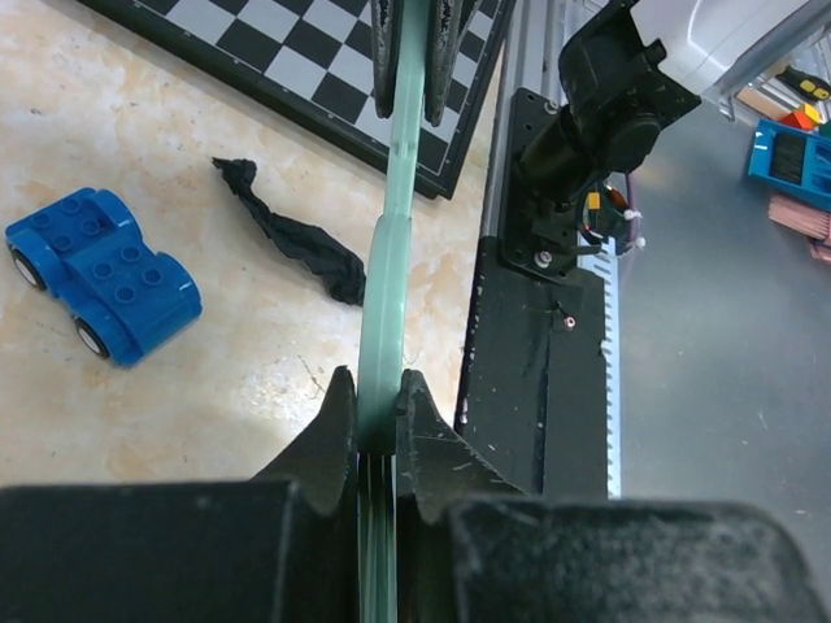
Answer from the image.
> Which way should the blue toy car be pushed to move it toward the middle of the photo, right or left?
right
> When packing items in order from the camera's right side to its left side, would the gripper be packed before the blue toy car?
yes
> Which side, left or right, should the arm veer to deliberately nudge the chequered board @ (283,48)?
left
